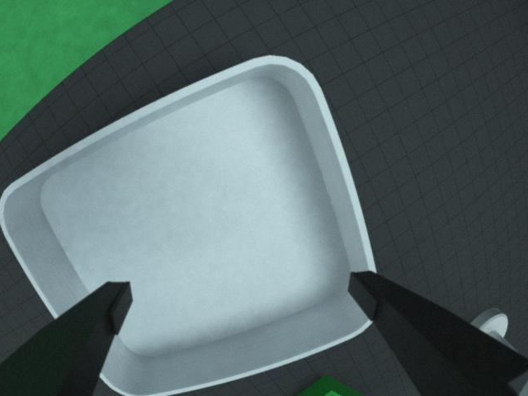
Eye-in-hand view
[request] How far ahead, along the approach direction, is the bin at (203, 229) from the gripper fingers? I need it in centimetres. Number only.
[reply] 12.9
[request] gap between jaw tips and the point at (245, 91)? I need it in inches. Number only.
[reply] 6.1
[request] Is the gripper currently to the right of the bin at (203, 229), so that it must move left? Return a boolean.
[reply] true
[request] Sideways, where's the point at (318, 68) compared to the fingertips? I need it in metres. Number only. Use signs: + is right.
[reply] 0.071
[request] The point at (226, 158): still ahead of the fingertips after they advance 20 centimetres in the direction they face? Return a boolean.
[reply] false
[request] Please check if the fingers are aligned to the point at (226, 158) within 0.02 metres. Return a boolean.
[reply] false
